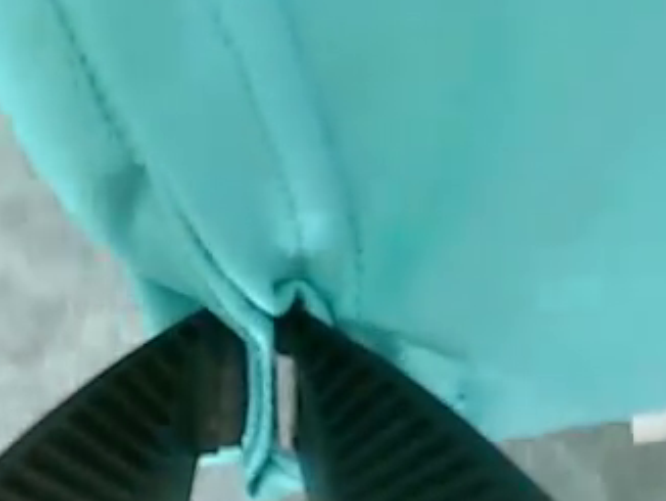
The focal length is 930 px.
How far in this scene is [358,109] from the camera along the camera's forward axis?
0.369 ft

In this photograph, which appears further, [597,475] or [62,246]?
[597,475]

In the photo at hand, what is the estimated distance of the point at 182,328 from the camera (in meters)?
0.117

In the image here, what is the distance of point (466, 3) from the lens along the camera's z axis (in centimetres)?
10.6

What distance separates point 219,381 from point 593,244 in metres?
0.053

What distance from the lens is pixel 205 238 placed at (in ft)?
0.381

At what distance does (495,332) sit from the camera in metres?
0.135

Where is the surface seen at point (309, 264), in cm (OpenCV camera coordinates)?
(-0.3, 0.2, 12.4)

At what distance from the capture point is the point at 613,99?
0.381 feet

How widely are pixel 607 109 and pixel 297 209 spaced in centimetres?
4.1

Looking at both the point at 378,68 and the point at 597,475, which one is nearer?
the point at 378,68

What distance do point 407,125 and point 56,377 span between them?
0.060 meters

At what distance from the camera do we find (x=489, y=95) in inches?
4.46

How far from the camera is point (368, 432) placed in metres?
0.105

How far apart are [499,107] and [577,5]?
1.5 centimetres

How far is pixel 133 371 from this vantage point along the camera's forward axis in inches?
4.30

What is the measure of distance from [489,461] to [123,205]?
2.01 inches

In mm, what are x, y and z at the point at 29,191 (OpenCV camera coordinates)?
(-36, -7, 107)

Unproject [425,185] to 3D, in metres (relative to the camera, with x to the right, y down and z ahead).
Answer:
(0.012, -0.008, 0.120)

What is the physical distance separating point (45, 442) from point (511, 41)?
69 millimetres
